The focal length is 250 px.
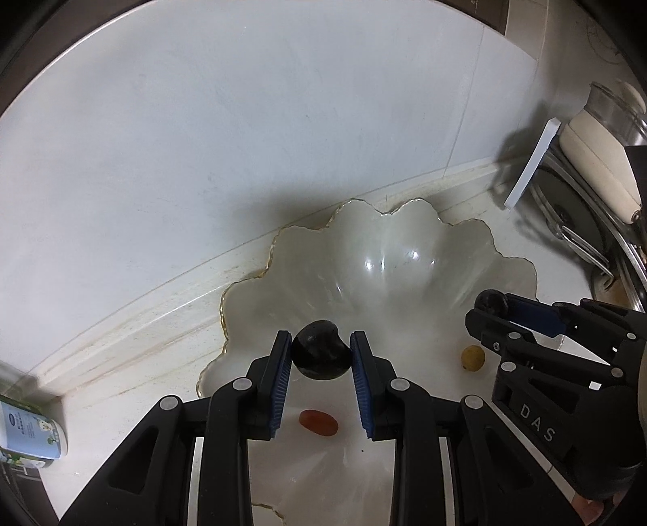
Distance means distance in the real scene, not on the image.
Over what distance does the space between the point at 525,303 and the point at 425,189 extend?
6.84 inches

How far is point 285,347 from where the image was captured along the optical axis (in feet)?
0.336

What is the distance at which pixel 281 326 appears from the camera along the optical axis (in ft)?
0.617

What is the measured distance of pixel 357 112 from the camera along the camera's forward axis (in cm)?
14.6

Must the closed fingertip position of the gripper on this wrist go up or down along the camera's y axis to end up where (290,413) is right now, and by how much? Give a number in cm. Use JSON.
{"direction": "down", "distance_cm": 7.0}

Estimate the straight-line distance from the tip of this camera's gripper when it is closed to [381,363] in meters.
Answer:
0.047

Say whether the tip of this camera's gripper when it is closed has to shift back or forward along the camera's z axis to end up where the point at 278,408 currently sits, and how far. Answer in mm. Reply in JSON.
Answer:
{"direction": "back", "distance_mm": 58}

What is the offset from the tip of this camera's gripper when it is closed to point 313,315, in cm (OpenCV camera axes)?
(-0.7, -0.1, 7.6)

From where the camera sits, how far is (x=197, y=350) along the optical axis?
211mm

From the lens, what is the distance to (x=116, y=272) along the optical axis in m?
0.139

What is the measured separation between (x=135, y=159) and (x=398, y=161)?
210 mm

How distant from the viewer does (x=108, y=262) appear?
5.07 inches

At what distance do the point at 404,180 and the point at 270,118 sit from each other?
16.1cm

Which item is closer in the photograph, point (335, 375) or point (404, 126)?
point (335, 375)

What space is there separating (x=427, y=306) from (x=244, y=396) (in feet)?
0.639

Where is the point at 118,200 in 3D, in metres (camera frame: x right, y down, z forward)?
(-0.119, -0.043, 0.105)

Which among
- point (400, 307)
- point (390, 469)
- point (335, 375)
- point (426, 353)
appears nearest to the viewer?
point (335, 375)

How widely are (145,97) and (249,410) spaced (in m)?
0.142

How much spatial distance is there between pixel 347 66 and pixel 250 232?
141 millimetres

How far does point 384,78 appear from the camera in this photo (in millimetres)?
129

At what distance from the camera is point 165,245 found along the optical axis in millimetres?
151

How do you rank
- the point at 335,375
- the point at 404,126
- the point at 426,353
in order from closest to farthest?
the point at 335,375 < the point at 404,126 < the point at 426,353

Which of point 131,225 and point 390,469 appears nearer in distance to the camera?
point 131,225

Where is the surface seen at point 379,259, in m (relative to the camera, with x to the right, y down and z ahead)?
(0.051, -0.013, 0.217)

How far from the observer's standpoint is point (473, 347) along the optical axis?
0.182 meters

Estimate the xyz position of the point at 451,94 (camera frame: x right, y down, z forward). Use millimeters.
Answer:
(119, -164, 161)

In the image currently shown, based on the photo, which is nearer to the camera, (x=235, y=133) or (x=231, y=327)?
(x=235, y=133)
